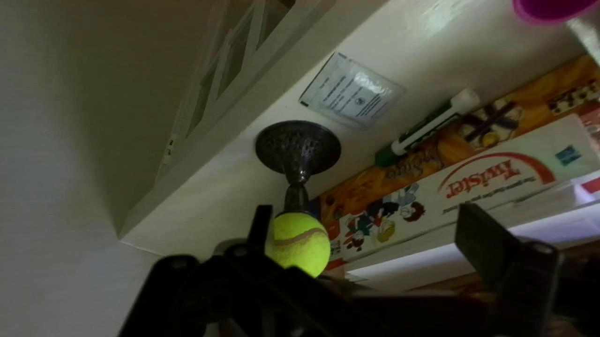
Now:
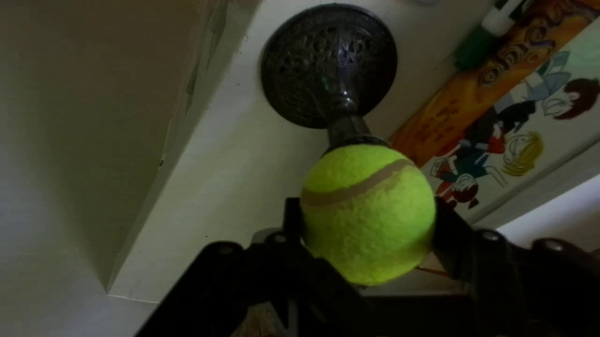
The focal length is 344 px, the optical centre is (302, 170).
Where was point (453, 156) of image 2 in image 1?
[358, 218]
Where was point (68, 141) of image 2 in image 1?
[98, 112]
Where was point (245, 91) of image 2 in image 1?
[244, 149]
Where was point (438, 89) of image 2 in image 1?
[366, 168]
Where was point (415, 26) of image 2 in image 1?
[353, 137]
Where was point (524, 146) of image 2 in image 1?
[387, 227]
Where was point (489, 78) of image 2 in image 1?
[390, 175]
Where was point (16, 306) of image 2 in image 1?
[55, 239]
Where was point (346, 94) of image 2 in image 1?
[301, 173]
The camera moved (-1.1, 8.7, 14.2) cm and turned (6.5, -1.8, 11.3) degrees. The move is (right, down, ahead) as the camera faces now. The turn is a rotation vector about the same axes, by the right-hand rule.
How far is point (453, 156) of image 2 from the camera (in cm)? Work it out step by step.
In image 1: (358, 218)
Lens distortion: small
Without the rotation = (358, 218) rotated by (-6.5, 1.8, -11.3) degrees = (383, 245)
Shift in y = 245 - 156 = 89 px
Pixels from centre = 245 - 170 = 75 px
Depth = (focal length · move down - pixels from centre · move ahead) / shift = (344 · 8.7 - 75 · 14.2) / 89 = (2992.8 - 1065) / 89 = 1927.8 / 89 = 21.7 cm
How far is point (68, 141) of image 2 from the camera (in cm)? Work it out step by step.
In image 1: (98, 112)
Lens distortion: small
Without the rotation = (98, 112) rotated by (-6.5, 1.8, -11.3) degrees = (110, 191)
Shift in y = 191 - 141 = 50 px
Pixels from centre = 191 - 170 = 21 px
Depth = (focal length · move down - pixels from centre · move ahead) / shift = (344 · 8.7 - 21 · 14.2) / 50 = (2992.8 - 298.2) / 50 = 2694.6 / 50 = 53.9 cm
